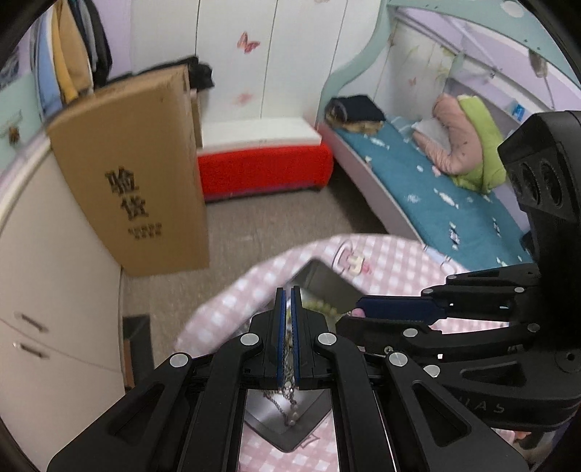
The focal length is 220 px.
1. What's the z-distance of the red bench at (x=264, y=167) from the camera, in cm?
113.6
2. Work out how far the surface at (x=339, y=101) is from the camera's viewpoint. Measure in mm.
1102
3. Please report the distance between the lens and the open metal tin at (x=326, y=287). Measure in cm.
21.9
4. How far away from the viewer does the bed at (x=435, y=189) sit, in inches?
37.9
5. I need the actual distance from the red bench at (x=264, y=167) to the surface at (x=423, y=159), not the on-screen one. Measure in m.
0.978
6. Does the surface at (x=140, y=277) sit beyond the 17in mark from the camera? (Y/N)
Y
